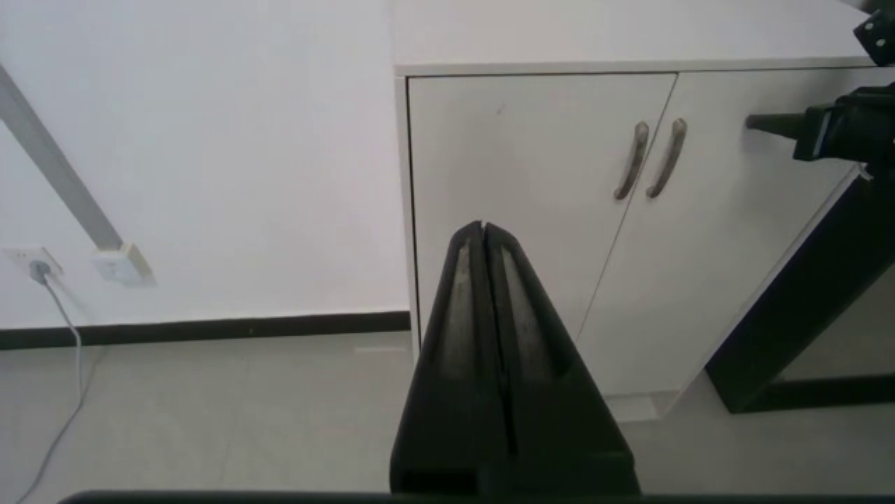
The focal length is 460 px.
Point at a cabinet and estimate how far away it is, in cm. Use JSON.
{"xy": [532, 182], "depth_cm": 45.4}
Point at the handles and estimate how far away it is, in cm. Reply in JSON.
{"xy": [669, 158], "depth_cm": 44.3}
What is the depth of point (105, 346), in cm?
100.2
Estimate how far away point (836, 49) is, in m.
0.399
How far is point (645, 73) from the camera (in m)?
0.385
